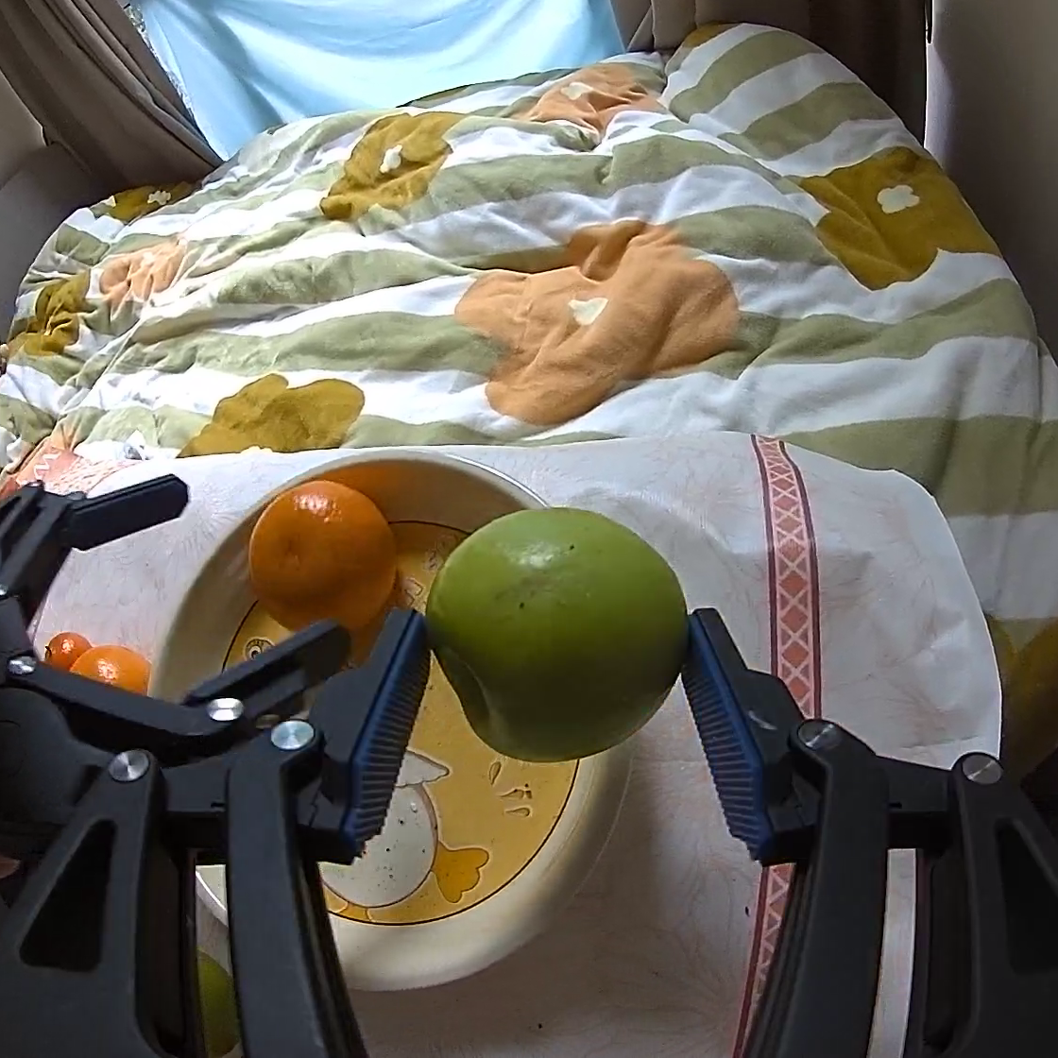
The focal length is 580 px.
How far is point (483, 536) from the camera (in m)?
0.120
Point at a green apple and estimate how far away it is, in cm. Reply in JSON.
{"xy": [558, 633], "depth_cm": 10.1}
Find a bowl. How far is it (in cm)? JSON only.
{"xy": [200, 584], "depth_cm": 21.6}
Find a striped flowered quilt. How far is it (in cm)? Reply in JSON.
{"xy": [552, 274], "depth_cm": 59.1}
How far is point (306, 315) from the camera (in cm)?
66.3
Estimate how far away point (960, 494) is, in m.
0.338
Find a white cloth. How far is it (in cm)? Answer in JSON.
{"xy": [861, 568], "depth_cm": 17.9}
